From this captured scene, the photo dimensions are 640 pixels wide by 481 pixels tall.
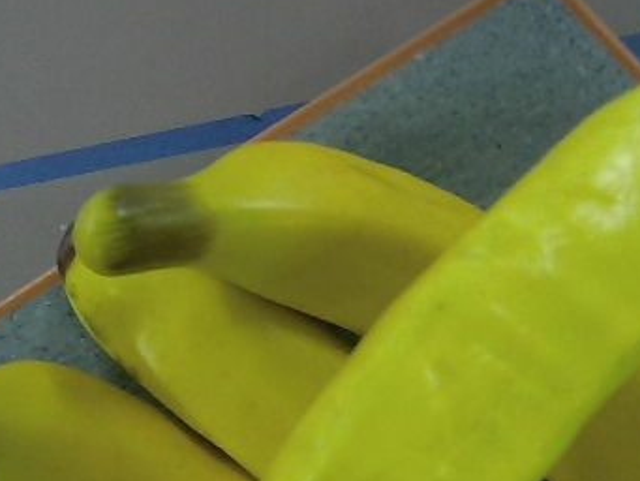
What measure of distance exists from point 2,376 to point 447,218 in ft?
0.334

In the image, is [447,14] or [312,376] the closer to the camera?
[312,376]

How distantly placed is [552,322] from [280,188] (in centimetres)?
6.4

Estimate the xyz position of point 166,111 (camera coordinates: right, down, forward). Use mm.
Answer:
(-53, -45, 299)

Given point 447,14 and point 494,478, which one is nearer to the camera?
point 494,478

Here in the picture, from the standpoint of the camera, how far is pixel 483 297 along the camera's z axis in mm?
151

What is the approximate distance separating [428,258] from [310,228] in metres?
0.027

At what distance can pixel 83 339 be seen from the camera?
8.49 inches

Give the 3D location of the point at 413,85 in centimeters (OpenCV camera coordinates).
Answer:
(2.3, -3.9, 22.4)

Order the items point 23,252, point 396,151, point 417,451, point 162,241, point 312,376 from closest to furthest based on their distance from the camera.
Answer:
point 417,451 → point 162,241 → point 312,376 → point 396,151 → point 23,252

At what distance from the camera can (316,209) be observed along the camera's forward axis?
0.186 metres

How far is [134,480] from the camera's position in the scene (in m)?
0.181

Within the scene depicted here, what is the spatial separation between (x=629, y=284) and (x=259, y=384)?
0.079 m

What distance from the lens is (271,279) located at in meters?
0.186

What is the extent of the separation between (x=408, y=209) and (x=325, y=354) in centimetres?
3.6

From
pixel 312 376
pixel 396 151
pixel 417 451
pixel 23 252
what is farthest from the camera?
pixel 23 252

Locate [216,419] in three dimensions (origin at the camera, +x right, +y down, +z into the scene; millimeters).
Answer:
(-23, 40, 192)

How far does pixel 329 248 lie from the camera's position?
0.612 ft

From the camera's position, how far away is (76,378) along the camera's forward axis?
18.8 cm

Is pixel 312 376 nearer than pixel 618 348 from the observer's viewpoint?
No

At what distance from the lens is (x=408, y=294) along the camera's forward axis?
0.530 ft

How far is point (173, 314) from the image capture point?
19.4 centimetres

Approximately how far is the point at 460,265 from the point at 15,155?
199 mm
